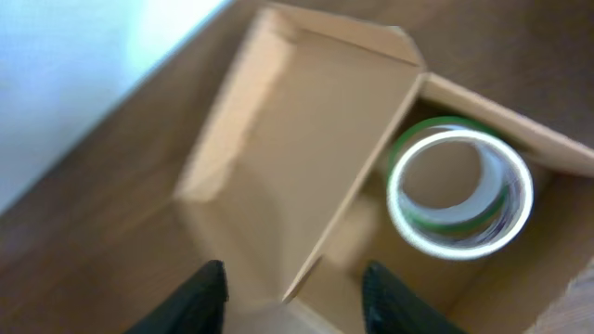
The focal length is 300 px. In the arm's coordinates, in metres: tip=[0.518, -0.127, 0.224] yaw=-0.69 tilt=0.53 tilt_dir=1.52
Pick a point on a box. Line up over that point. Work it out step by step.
Box: pixel (329, 88)
Going straight down, the gripper lands at: (370, 193)
Offset right in the image ~ -0.031 m
Offset up in the image ~ 0.095 m
Image right, in the arm's axes = (cos(yaw), sin(yaw)) = (cos(-0.69), sin(-0.69)) = (0.771, -0.637)
Image up, in the arm's axes = (-sin(yaw), cos(yaw)) = (0.637, 0.771)
Move = offset right * image right + offset up * image up = -0.031 * (0.771, -0.637) + 0.095 * (0.637, 0.771) = (0.037, 0.093) m
New position = tip + move = (0.518, -0.127) + (0.037, 0.093) = (0.555, -0.034) m
Length of the move = sqrt(0.037**2 + 0.093**2) = 0.100 m
Already lined up (within 0.02 m)? 0.100 >= 0.02, so no
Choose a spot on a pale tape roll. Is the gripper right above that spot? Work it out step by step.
Pale tape roll: pixel (469, 250)
Going straight down, the gripper lands at: (370, 193)
Offset right in the image ~ 0.077 m
Offset up in the image ~ -0.029 m
Image right, in the arm's axes = (cos(yaw), sin(yaw)) = (cos(-0.69), sin(-0.69)) = (0.771, -0.637)
Image up, in the arm's axes = (-sin(yaw), cos(yaw)) = (0.637, 0.771)
Move = offset right * image right + offset up * image up = 0.077 * (0.771, -0.637) + (-0.029) * (0.637, 0.771) = (0.041, -0.071) m
New position = tip + move = (0.518, -0.127) + (0.041, -0.071) = (0.559, -0.198) m
Length of the move = sqrt(0.041**2 + (-0.071)**2) = 0.082 m
Lined up (within 0.02 m)? 0.082 >= 0.02, so no
